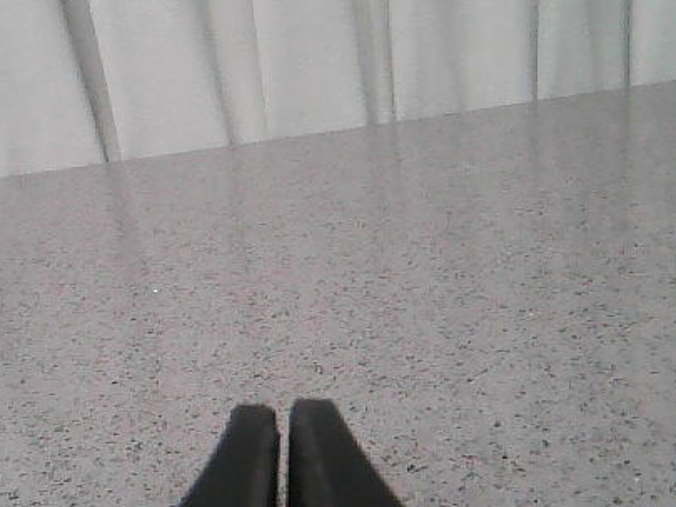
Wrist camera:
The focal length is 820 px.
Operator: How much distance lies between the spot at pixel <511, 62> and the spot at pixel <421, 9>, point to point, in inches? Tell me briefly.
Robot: distance from the spot at pixel <511, 62> to the spot at pixel <421, 9> is roughly 3.8 inches
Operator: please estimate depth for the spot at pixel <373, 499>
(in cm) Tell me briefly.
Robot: The camera is separated from the spot at pixel <373, 499> by 9.0 centimetres.
